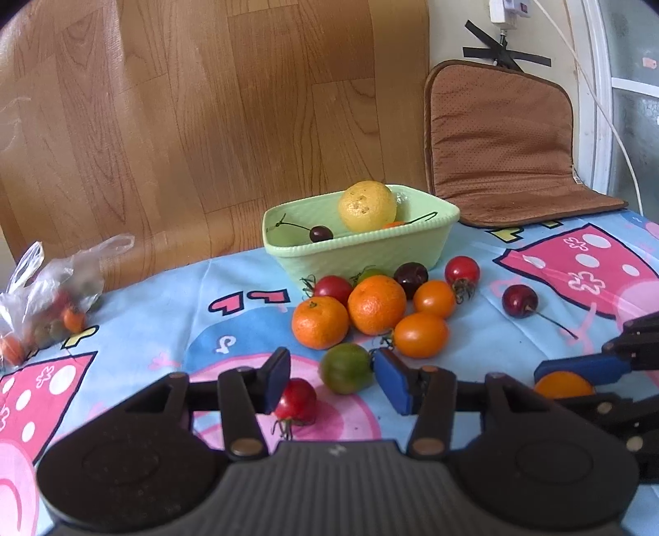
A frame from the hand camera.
What's the extra depth of the wooden panel near x=206, y=103 beyond the pale green bowl near x=358, y=248?
[A] 5.3 centimetres
[B] 12.6 centimetres
[C] 8.2 centimetres
-> [C] 8.2 centimetres
What's the extra depth of the brown cushion near x=503, y=144 beyond the green tomato near x=346, y=367?
[A] 26.1 centimetres
[B] 44.7 centimetres
-> [A] 26.1 centimetres
What's the extra depth of the lemon near x=368, y=205 beyond the red tomato near x=295, y=402?
[A] 25.0 centimetres
[B] 17.5 centimetres
-> [B] 17.5 centimetres
What's the extra depth of the surface at x=267, y=208 beyond the surface at x=272, y=46?
[A] 22.3 centimetres
[B] 7.5 centimetres
[C] 12.9 centimetres
-> [C] 12.9 centimetres
What's the extra depth of the surface at x=237, y=59 beyond the surface at x=341, y=419?
[A] 27.7 centimetres
[B] 13.2 centimetres
-> [B] 13.2 centimetres
What's the extra depth of the surface at x=465, y=219 beyond the surface at x=123, y=406?
[A] 6.8 centimetres
[B] 14.3 centimetres
[C] 62.7 centimetres
[D] 30.0 centimetres
-> [D] 30.0 centimetres
Give me the depth of the surface at x=351, y=150.
[A] 25.1 centimetres
[B] 64.2 centimetres
[C] 102.6 centimetres
[D] 40.2 centimetres
-> [D] 40.2 centimetres
Calculate the distance from the green tomato near x=346, y=367 to the red tomato near x=295, y=402.
[A] 4.7 centimetres
[B] 3.3 centimetres
[C] 6.6 centimetres
-> [B] 3.3 centimetres
